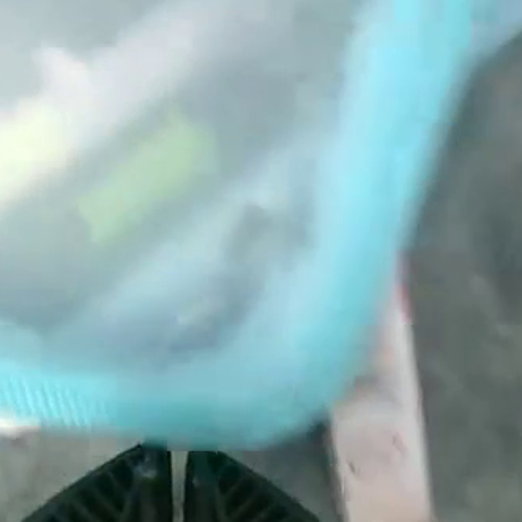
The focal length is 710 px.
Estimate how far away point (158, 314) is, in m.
0.127
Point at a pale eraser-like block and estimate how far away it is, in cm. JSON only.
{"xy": [377, 425], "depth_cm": 12.7}
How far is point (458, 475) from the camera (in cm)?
14.6
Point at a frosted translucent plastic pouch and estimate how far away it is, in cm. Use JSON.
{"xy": [111, 201], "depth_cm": 12.7}
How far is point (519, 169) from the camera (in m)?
0.134
